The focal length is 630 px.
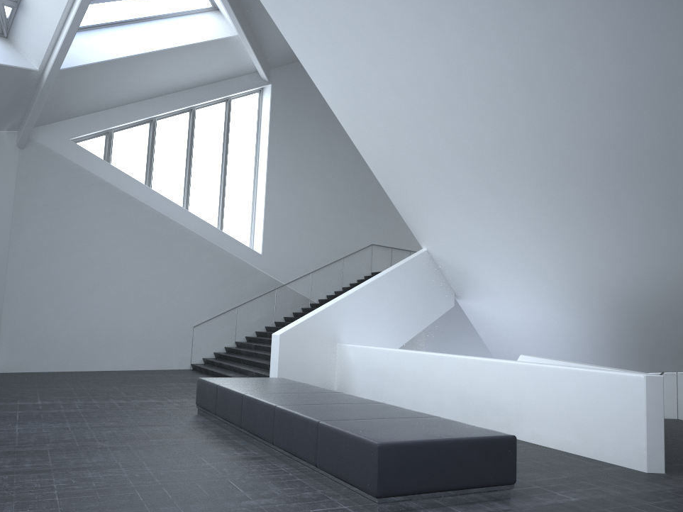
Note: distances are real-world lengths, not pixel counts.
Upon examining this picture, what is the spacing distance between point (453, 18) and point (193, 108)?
1279 centimetres

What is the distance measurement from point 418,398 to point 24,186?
37.2ft

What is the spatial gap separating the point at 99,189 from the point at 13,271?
10.2 feet

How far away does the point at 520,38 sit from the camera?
8.15 meters

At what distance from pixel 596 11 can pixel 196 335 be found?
49.2ft

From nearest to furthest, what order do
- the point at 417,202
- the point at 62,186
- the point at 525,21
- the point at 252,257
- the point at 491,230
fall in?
the point at 525,21 → the point at 491,230 → the point at 417,202 → the point at 62,186 → the point at 252,257

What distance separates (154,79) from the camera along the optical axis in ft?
58.0

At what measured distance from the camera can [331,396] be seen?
326 inches

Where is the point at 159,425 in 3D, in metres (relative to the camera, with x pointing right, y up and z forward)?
(-2.57, -2.38, 8.91)

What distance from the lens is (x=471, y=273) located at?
16.4 meters

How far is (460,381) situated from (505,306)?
667 cm

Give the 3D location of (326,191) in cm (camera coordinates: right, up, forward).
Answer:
(-54, 237, 2293)

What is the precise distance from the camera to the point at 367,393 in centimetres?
1287

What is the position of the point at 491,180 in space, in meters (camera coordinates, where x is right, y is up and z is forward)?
(2.80, 1.41, 11.68)

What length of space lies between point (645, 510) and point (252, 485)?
11.6 feet

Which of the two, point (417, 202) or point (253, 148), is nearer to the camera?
point (417, 202)

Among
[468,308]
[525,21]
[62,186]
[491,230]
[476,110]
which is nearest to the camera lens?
[525,21]

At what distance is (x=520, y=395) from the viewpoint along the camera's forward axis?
29.4ft

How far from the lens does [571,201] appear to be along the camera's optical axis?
1025 cm

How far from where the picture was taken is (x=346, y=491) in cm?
559

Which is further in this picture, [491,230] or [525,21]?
[491,230]

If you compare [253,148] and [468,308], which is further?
[253,148]

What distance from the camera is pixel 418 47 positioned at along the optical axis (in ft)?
33.0
